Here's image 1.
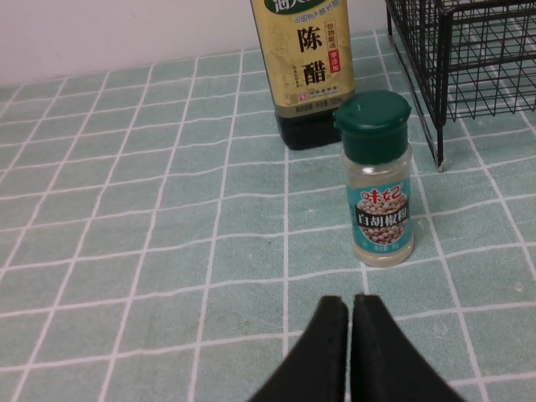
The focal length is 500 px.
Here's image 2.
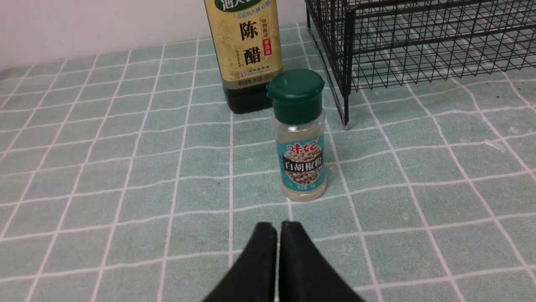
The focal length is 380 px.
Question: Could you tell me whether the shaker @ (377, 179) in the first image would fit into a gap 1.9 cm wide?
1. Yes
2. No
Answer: 2

